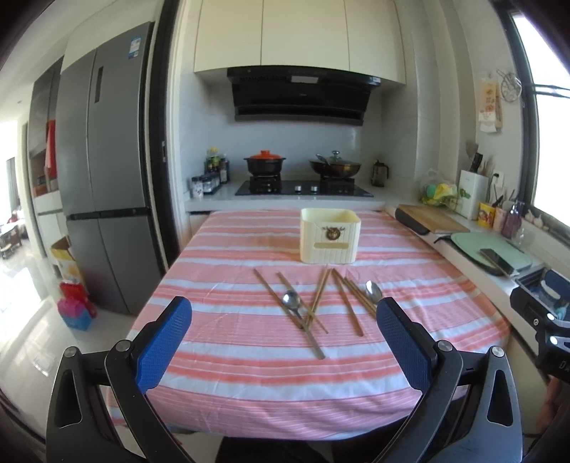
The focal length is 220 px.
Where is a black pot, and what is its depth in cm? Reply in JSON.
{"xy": [258, 166], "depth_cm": 120.6}
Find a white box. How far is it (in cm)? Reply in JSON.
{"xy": [329, 232], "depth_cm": 56.7}
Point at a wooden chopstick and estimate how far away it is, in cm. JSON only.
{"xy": [281, 277], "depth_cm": 55.0}
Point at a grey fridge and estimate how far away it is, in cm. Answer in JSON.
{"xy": [109, 242], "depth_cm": 102.2}
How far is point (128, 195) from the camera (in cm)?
92.4
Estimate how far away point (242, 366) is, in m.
0.304
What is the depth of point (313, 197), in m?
1.087
